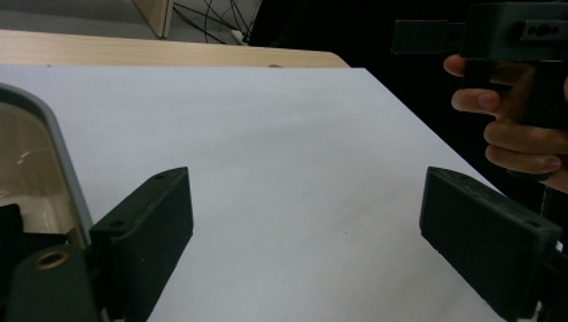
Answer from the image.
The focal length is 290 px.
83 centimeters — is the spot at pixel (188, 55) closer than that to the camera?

yes

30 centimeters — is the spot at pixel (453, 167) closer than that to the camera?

no

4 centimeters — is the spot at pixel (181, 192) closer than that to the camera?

no

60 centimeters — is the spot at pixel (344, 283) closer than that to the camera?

yes

